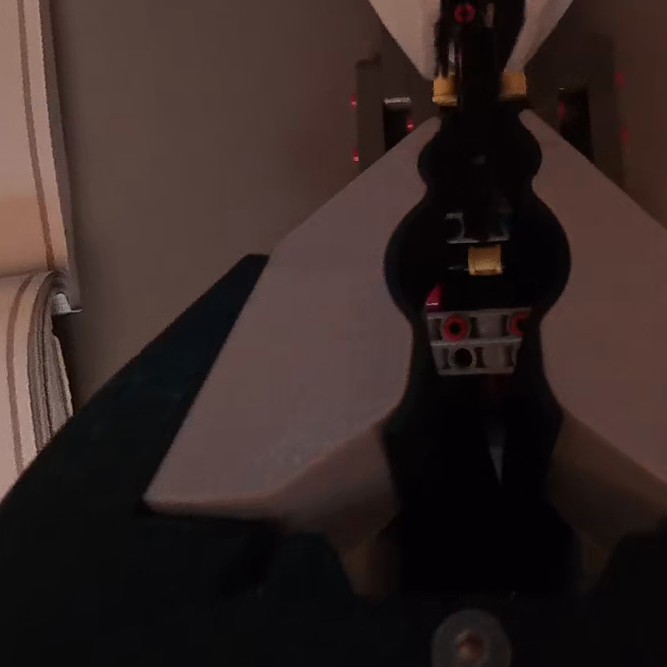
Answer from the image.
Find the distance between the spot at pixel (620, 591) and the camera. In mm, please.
Roughly 58 millimetres

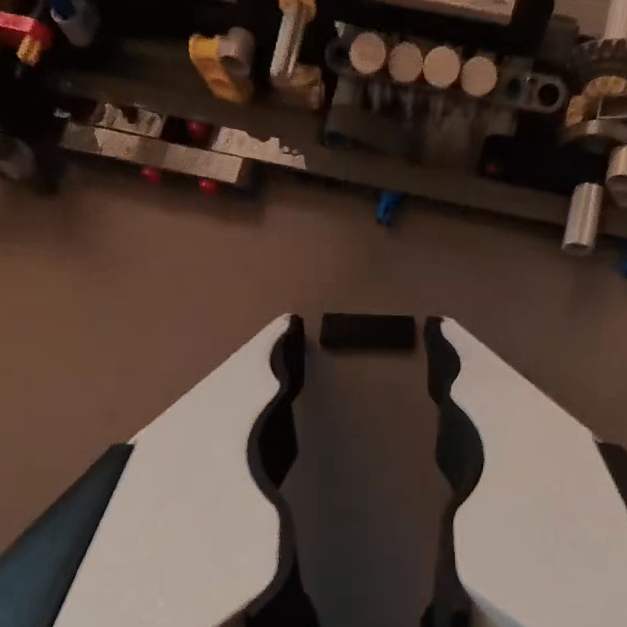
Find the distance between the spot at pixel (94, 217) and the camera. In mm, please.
Roughly 178 millimetres

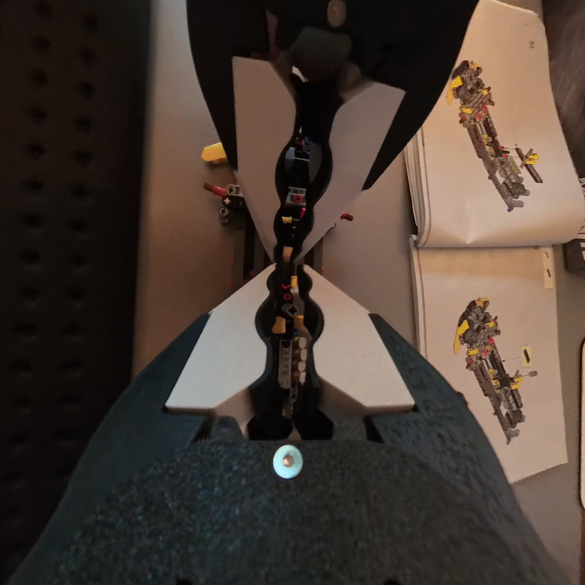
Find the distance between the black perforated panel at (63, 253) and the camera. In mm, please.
Roughly 151 millimetres

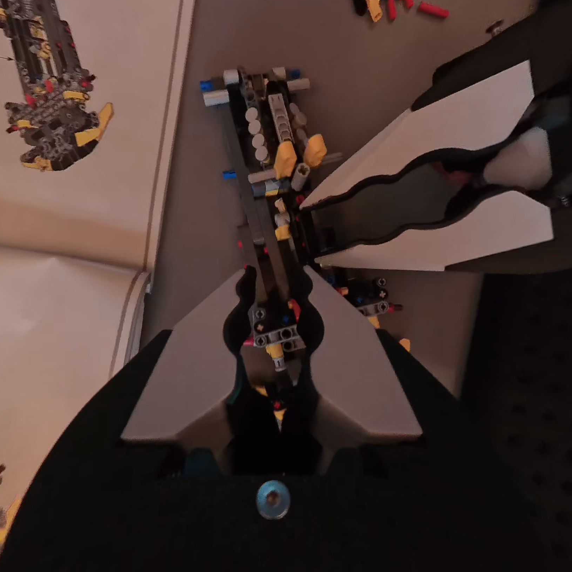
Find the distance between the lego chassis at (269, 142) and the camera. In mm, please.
Roughly 172 millimetres

